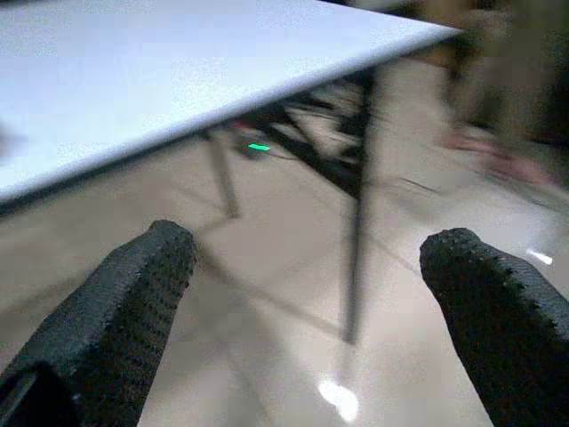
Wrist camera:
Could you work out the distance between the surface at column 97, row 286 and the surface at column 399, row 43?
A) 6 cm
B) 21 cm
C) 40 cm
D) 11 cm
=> C) 40 cm
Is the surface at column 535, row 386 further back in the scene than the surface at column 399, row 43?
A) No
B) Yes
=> A) No
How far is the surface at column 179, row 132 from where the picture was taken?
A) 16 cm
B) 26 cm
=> B) 26 cm
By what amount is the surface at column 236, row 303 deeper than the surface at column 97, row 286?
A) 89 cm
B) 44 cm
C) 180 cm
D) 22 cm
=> A) 89 cm
